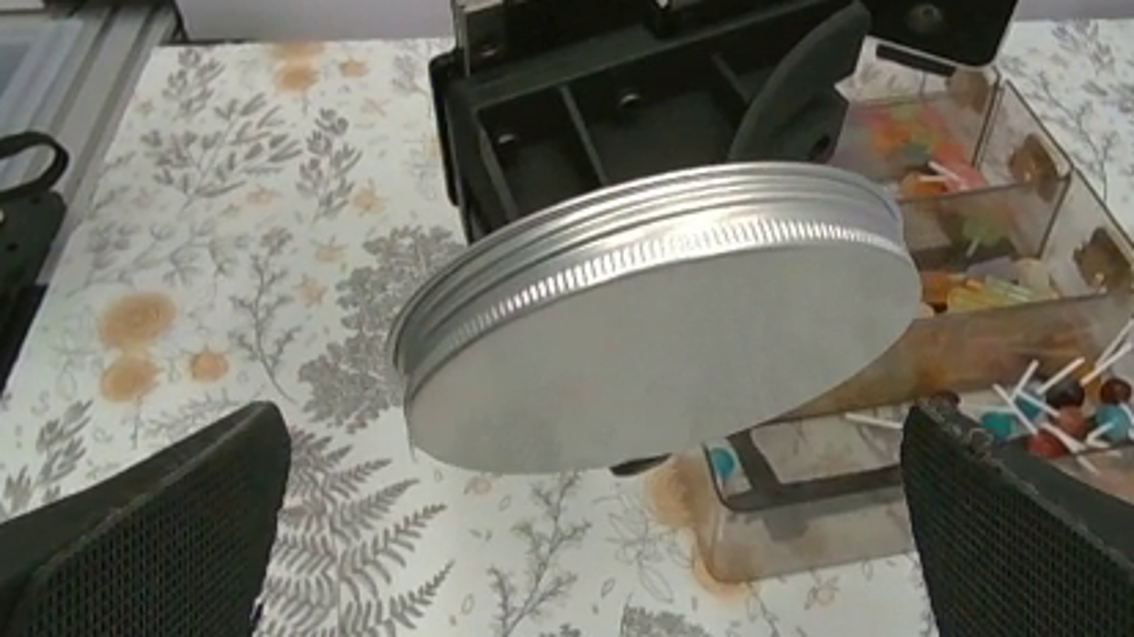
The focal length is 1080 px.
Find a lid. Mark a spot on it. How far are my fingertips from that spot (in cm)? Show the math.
Where the fingertips would meet: pixel (592, 425), depth ≈ 14.9 cm
Lid: pixel (646, 317), depth ≈ 14.6 cm
Forward = object depth - fingertip depth = 14.6 - 14.9 = -0.3 cm
Right of the fingertips ≈ 0.7 cm
Down from the fingertips ≈ -1.5 cm
Straight-line distance = √(forward² + right² + down²) = √((-0.3)² + 0.7² + (-1.5)²) = 1.7 cm
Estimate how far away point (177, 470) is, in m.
0.113
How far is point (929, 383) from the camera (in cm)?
51.5
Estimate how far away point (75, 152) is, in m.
0.668
